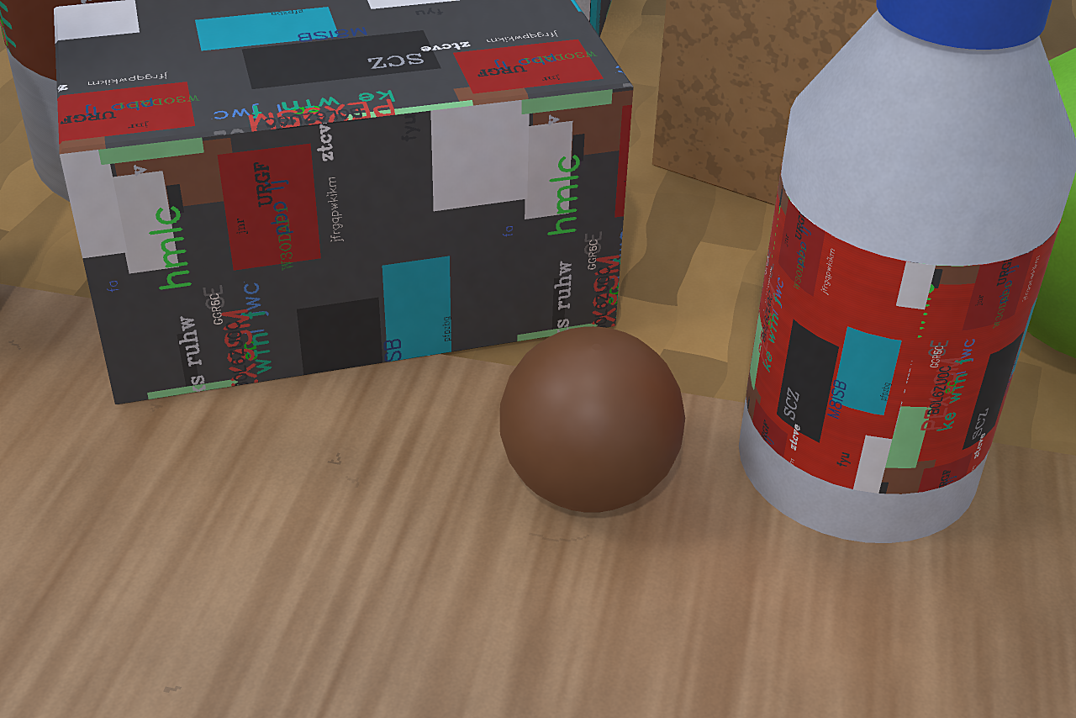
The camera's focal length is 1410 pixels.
**Question:** What's the grasp width for the ball at <592, 419>?
**Answer:** I'd estimate 3.8 centimeters.

